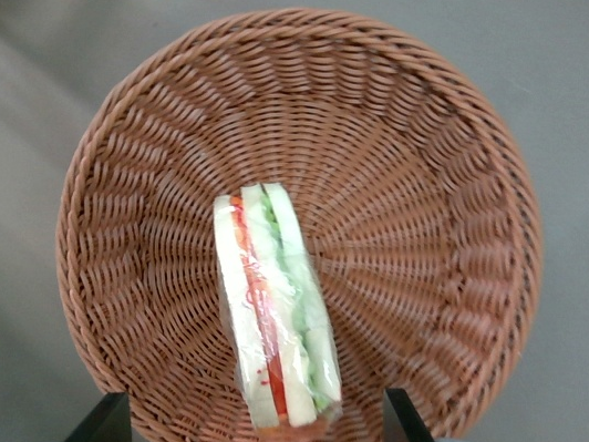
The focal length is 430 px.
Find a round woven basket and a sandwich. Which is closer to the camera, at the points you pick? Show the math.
Round woven basket: pixel (392, 167), depth ≈ 28.7 cm
Sandwich: pixel (276, 305), depth ≈ 22.1 cm
Compare the depths: 22.1 < 28.7
Closer: sandwich
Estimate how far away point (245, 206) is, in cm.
26.1
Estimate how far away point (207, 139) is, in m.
0.300
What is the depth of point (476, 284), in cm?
27.1
